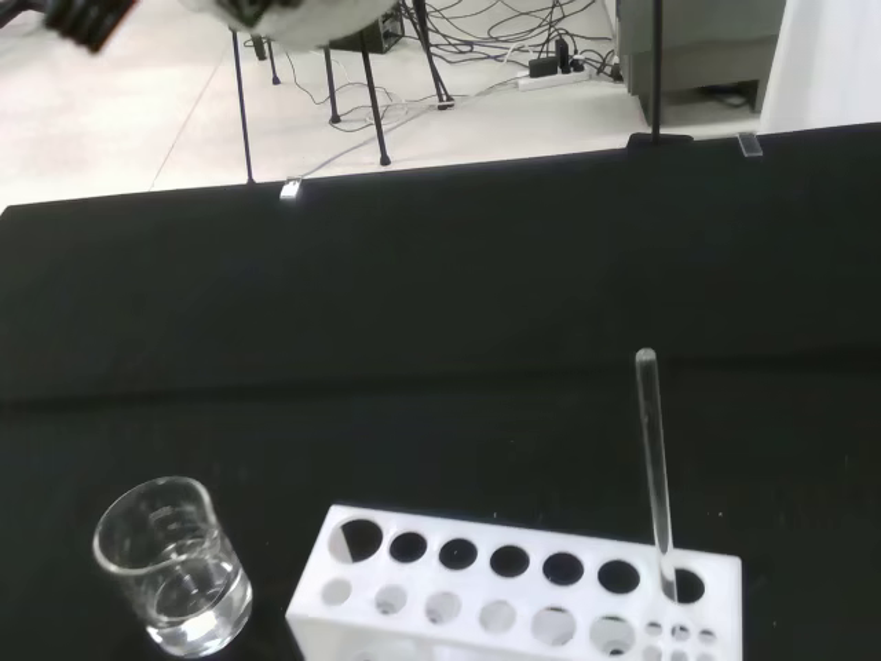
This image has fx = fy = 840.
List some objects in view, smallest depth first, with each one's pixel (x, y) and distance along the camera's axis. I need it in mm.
glass stirring rod: [647, 378], 329 mm
glass beaker: [163, 541], 527 mm
white power strip: [525, 84], 2657 mm
black power adapter: [562, 47], 2685 mm
black power adapter: [545, 66], 2702 mm

